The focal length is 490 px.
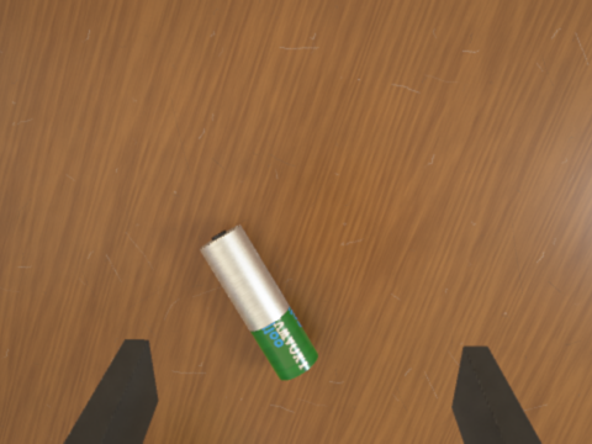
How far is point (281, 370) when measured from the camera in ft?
0.707

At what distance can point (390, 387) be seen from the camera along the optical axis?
23.4 centimetres

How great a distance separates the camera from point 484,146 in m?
0.211

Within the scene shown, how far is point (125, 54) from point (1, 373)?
0.171 meters

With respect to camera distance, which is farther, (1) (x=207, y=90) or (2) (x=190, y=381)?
(2) (x=190, y=381)

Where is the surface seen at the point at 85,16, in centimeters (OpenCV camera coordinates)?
(-9.3, -9.0, 21.5)

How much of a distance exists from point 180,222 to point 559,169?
17.0 cm

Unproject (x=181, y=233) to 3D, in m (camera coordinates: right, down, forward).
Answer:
(-0.053, 0.006, 0.229)

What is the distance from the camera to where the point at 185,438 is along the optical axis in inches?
9.74

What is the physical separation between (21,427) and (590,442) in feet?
0.928

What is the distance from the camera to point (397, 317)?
8.96 inches

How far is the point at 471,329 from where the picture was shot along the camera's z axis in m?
0.226

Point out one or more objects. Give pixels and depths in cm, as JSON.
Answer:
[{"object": "battery", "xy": [259, 302], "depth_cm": 21.0}]

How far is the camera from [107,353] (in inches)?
9.55

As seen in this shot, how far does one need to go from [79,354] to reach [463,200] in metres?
0.199

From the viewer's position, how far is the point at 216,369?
0.240m
